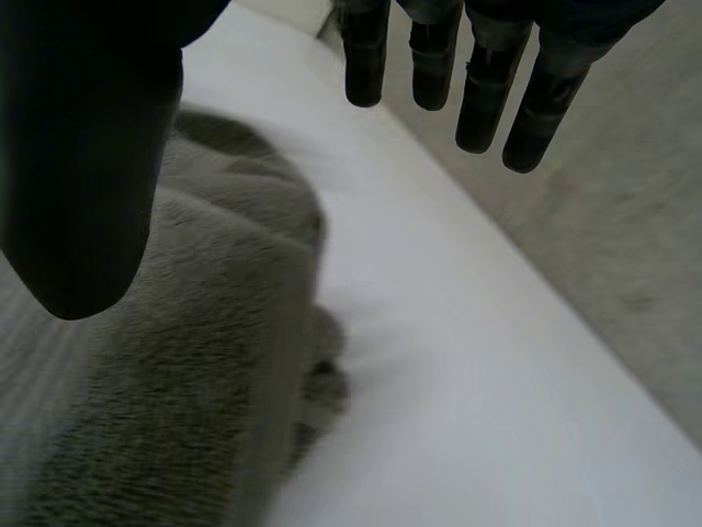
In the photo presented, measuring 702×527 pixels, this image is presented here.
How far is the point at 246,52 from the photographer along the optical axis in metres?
0.614

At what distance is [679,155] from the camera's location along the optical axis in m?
0.521

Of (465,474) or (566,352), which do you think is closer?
(465,474)

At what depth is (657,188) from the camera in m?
0.537

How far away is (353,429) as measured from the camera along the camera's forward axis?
25.6 cm

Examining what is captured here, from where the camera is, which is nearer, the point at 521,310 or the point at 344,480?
the point at 344,480

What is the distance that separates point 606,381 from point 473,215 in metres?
0.282

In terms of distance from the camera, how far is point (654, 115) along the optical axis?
0.536m

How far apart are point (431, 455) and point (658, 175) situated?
484 mm

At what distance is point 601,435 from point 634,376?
0.201 meters

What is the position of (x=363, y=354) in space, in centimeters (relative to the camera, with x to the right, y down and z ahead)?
(1.2, 6.7, 30.6)

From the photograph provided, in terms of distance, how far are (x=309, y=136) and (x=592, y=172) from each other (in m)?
0.386

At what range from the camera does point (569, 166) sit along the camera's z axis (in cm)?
60.4

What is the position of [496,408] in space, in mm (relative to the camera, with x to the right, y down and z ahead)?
(120, 120, 346)

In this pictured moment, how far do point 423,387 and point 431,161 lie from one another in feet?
1.617

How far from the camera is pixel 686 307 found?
1.714ft

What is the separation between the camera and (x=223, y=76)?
51.6 cm

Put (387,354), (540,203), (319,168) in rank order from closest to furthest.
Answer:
1. (387,354)
2. (319,168)
3. (540,203)

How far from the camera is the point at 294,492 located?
0.209 metres

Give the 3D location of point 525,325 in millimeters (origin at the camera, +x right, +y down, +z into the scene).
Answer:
(203, 74, 489)

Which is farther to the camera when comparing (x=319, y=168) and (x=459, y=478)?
(x=319, y=168)

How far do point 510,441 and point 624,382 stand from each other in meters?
0.308

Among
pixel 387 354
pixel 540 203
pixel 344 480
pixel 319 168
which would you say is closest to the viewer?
pixel 344 480
